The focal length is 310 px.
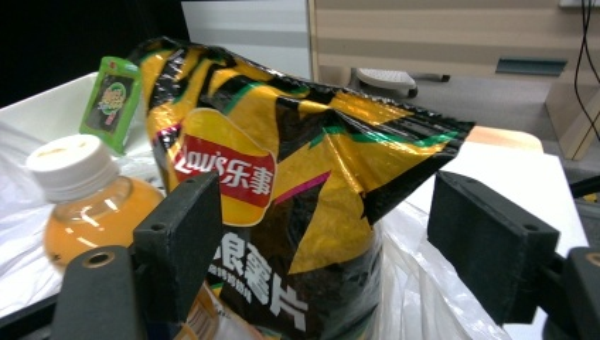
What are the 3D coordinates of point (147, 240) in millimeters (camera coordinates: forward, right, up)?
(65, -32, -15)

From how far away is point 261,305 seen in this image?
141 mm

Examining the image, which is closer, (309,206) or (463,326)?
(309,206)

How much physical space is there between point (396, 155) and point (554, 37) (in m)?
1.419

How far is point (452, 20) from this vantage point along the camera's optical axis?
1.195 m

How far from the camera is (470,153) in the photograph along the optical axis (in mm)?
381

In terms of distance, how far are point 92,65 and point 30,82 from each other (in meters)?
0.256

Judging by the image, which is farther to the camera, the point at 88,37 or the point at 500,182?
the point at 88,37

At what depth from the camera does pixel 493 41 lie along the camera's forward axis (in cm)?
117.7

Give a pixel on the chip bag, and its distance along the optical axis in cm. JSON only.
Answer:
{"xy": [297, 176], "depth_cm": 10.3}

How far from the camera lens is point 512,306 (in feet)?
0.225

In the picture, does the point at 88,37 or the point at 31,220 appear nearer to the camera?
the point at 31,220

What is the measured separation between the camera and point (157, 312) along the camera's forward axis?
6.9 centimetres

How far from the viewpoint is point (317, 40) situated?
148.3cm

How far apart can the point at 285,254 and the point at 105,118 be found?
45.1cm

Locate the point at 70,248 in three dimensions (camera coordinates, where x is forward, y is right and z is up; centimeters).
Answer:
(14.0, -10.6, -3.6)

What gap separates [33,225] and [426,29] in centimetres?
138.4

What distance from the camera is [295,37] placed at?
1482 millimetres
